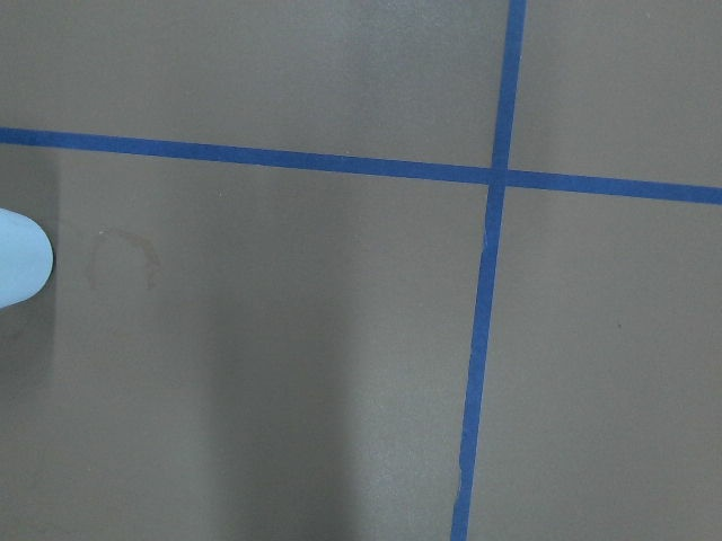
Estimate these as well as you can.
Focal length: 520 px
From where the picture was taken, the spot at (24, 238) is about 30.3 cm away.
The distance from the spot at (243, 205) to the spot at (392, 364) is 13.8 cm.
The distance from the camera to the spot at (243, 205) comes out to 32.8 cm.
